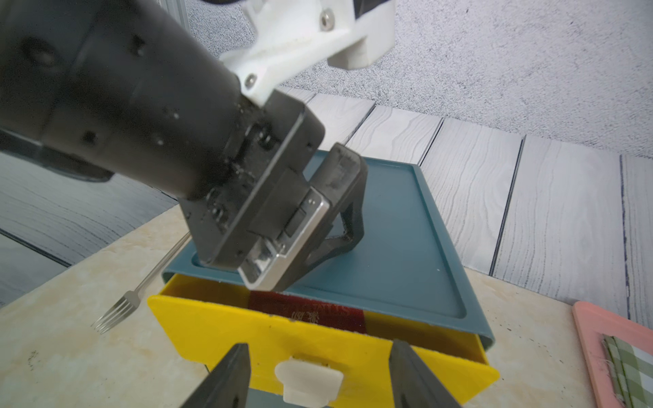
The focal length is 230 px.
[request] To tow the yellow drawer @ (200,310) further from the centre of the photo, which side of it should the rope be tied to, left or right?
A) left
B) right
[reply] A
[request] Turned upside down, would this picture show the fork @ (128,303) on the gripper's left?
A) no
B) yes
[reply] A
